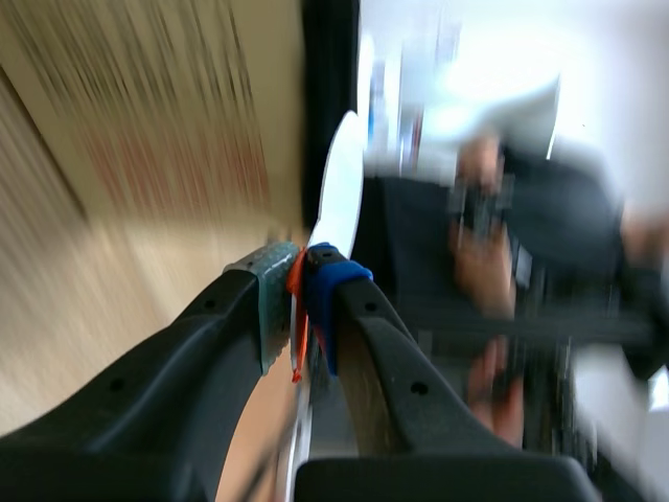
Point (504,80) lies at roughly 2.31 meters from the camera.
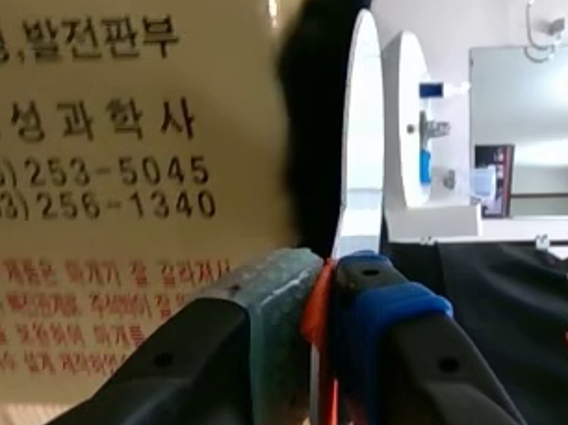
Point (554,38) lies at roughly 2.40 meters from the camera.
